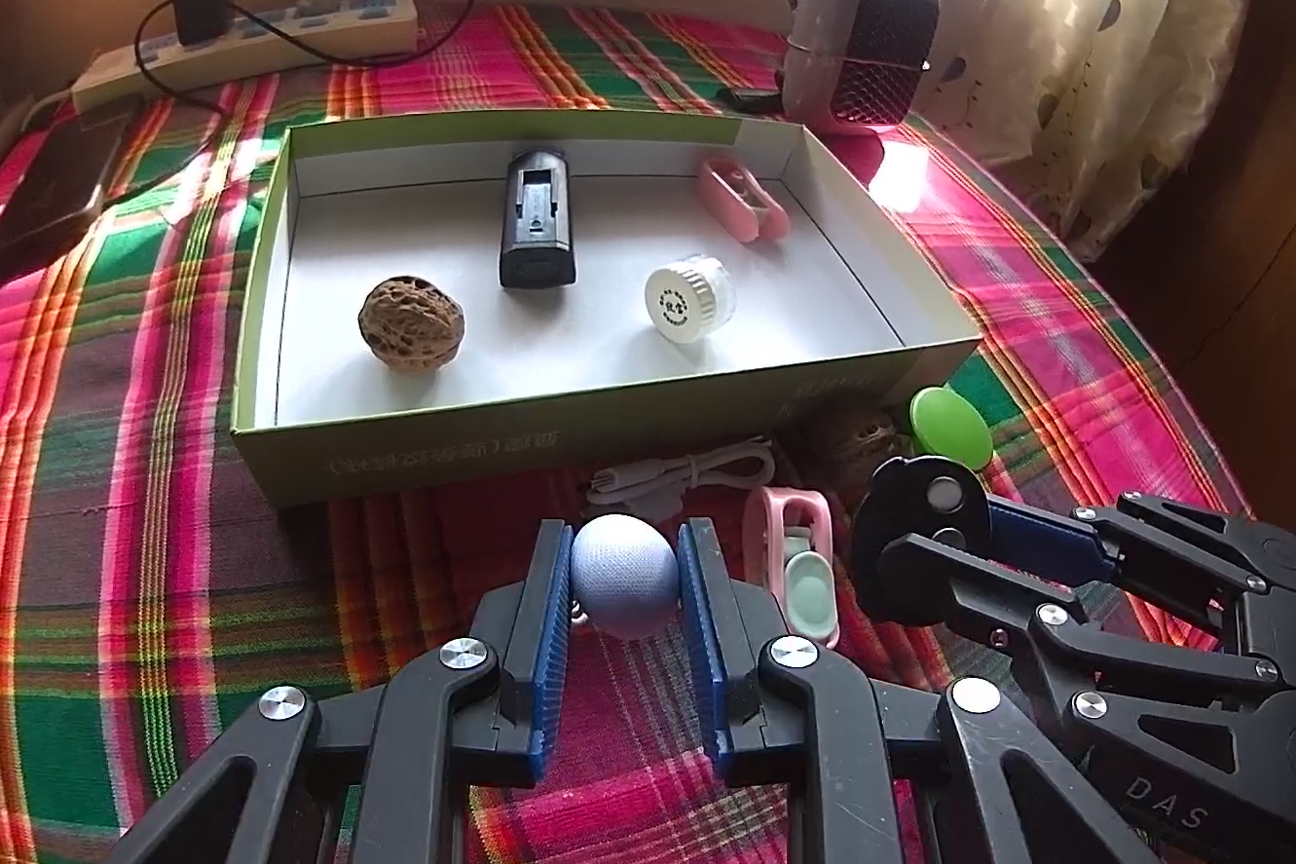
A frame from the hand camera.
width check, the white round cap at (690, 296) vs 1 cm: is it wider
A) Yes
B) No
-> A
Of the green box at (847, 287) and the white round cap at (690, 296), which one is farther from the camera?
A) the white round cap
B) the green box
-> B
